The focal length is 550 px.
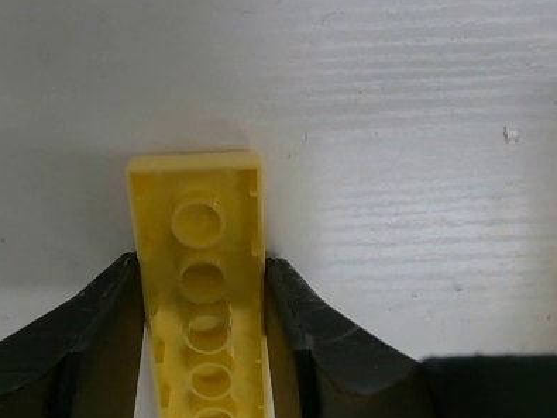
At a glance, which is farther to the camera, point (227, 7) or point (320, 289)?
point (320, 289)

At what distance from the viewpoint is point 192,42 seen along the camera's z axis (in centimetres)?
12.6

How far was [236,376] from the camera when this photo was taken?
0.152 meters

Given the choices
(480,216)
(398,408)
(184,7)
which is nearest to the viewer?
(398,408)

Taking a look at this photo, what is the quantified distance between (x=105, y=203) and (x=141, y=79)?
34 mm

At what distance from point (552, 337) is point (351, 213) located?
2.89 inches

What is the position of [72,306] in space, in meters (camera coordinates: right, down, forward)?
(-0.039, 0.019, 0.102)

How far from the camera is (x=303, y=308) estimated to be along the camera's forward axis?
0.339 ft

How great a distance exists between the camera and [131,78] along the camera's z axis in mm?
128

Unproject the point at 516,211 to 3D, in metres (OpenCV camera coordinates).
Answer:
(0.062, 0.001, 0.150)

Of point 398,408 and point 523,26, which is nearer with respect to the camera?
point 398,408

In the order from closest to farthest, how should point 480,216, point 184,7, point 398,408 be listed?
point 398,408 → point 184,7 → point 480,216

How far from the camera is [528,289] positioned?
160 mm

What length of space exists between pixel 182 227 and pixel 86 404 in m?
0.056

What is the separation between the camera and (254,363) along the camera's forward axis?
0.495 ft

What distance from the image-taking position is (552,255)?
0.156m

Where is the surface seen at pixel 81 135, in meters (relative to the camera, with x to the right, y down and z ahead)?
(-0.049, -0.018, 0.132)

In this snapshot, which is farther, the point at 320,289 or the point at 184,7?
the point at 320,289

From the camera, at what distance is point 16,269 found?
14.6 centimetres

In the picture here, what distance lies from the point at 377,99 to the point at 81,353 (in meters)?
0.090

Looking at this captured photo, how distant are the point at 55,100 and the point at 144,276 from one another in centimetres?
4.8

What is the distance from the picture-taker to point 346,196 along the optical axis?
0.474 feet
